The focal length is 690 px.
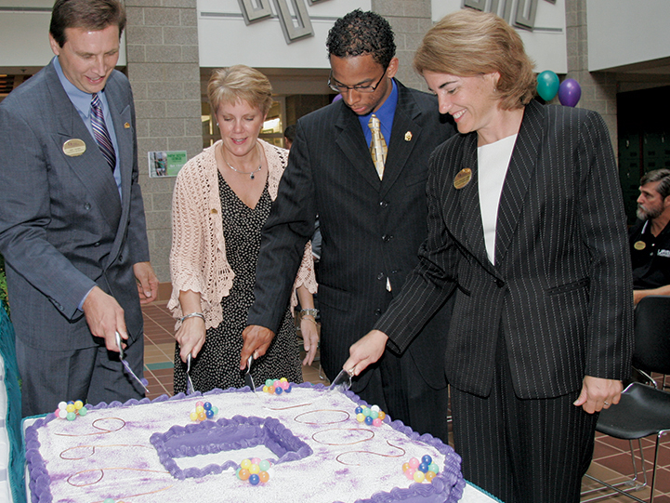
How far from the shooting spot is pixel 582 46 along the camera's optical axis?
10.1m

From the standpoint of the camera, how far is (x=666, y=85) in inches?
509

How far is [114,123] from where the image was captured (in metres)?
2.12

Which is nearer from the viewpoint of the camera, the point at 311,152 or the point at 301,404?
the point at 301,404

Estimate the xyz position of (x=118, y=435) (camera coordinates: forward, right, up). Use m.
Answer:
(1.49, -0.47, -0.40)

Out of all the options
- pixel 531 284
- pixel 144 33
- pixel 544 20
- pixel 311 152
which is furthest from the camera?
pixel 544 20

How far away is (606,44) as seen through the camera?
9.86m

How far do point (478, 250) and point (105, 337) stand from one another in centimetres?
95

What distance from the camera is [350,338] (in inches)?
80.4

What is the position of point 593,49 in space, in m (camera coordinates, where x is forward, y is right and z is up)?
(10.07, 3.63, 2.84)

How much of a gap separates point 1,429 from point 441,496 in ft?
3.20

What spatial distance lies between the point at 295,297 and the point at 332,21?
22.1 ft

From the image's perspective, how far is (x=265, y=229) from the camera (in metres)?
2.18

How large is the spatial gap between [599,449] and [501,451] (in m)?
2.18

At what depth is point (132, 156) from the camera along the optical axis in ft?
7.03

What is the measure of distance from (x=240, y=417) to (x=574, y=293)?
0.82 meters

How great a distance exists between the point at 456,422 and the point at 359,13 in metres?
1.12

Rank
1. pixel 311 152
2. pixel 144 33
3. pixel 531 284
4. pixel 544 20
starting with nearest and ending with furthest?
pixel 531 284 → pixel 311 152 → pixel 144 33 → pixel 544 20

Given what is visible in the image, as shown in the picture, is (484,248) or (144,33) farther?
(144,33)

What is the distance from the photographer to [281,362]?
237 centimetres

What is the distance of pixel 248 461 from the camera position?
126 cm

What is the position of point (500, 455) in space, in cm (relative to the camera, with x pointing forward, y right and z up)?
(175, 41, -51)

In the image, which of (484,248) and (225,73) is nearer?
(484,248)
